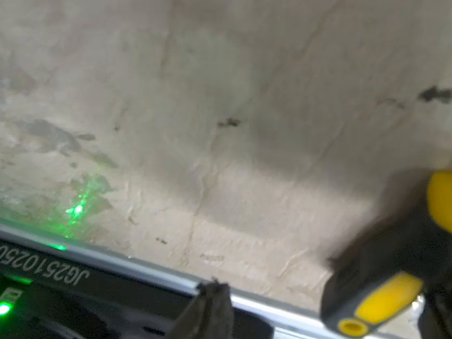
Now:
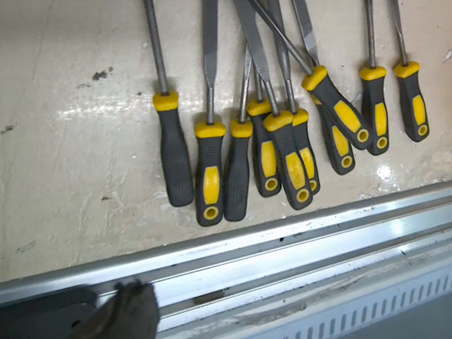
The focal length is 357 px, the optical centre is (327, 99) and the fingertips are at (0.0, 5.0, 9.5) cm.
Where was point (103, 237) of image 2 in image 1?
[307, 291]
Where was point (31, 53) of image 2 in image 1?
[315, 7]
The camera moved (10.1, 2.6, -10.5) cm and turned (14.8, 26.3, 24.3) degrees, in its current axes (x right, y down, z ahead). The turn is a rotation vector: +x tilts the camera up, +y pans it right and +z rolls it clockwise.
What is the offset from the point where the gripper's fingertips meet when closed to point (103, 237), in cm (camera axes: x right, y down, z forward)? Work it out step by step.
Match in image 1: (307, 291)
Lens distortion: small
Corrected for the turn = (307, 291) rotated by (-14.8, -26.3, -24.3) degrees = (245, 486)
Disparity in y = 486 - 237 = 249 px
Pixels from centre = 486 - 99 = 387 px
Depth = (focal length × move down - pixels from centre × move ahead) / disparity = (357 × 2.6 - 387 × (-10.5)) / 249 = (928.2 - (-4063.5)) / 249 = 4991.7 / 249 = 20.0 cm
Right of the camera ≈ -12.5 cm
Down from the camera ≈ 7.2 cm
From the fingertips = (right, down, depth) - fingertips = (-12.5, 7.2, 20.0) - (0.0, 5.0, 9.5) = (-12.5, 2.2, 10.5) cm
Would closing now pinch that exact spot? no
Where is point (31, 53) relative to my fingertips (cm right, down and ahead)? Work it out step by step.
Match in image 1: (315, 7)
Lens distortion: small
Corrected for the turn = (315, 7) rotated by (-14.8, -26.3, -24.3) degrees = (120, 146)
Disparity in y = 146 - 53 = 93 px
Pixels from centre = 146 - 99 = 47 px
Depth = (focal length × move down - pixels from centre × move ahead) / disparity = (357 × 2.6 - 47 × (-10.5)) / 93 = (928.2 - (-493.5)) / 93 = 1421.7 / 93 = 15.3 cm
Right of the camera ≈ -12.7 cm
Down from the camera ≈ -1.8 cm
From the fingertips = (right, down, depth) - fingertips = (-12.7, -1.8, 15.3) - (0.0, 5.0, 9.5) = (-12.7, -6.8, 5.8) cm
Would closing now pinch that exact spot? no
